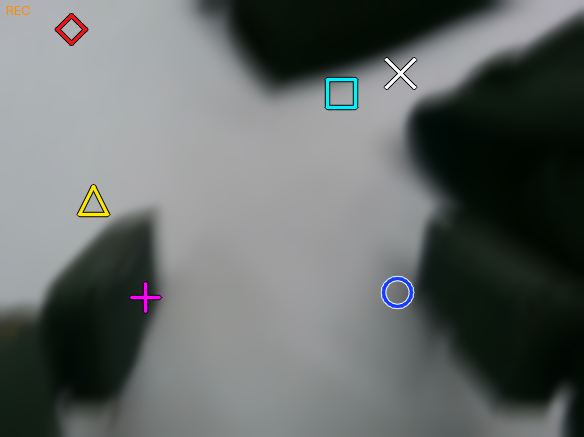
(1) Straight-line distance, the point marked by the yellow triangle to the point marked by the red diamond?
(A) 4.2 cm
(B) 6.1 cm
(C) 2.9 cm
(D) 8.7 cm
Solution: (D) 8.7 cm
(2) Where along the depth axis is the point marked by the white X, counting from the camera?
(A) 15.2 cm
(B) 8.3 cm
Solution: (A) 15.2 cm
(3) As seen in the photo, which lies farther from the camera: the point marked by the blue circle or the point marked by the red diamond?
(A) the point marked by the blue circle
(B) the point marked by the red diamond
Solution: (B) the point marked by the red diamond
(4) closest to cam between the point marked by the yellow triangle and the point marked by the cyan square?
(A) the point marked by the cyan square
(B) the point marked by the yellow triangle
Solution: (B) the point marked by the yellow triangle
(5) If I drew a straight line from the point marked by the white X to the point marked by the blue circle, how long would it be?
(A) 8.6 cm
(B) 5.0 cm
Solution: (A) 8.6 cm
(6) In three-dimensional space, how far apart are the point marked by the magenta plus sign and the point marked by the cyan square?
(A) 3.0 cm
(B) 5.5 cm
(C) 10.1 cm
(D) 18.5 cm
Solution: (C) 10.1 cm
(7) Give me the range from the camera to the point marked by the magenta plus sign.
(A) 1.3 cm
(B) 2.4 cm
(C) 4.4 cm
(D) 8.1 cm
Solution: (D) 8.1 cm
